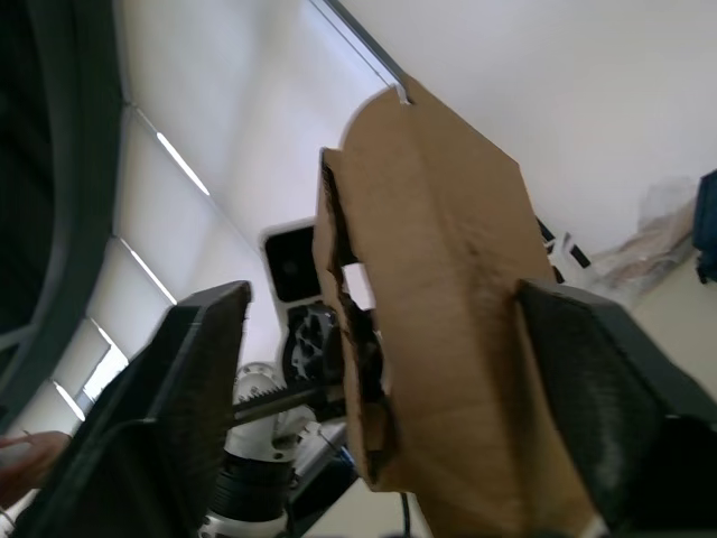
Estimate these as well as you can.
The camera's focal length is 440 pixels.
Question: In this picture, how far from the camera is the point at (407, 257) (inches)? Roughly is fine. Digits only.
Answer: 4

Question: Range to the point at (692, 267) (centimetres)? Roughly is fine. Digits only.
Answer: 54

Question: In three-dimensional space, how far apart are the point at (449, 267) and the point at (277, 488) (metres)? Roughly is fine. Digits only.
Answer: 0.27

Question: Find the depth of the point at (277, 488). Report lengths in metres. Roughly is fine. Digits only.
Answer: 0.30

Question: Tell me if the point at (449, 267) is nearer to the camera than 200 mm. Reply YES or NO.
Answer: YES

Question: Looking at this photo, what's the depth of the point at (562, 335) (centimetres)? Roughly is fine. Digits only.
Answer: 8

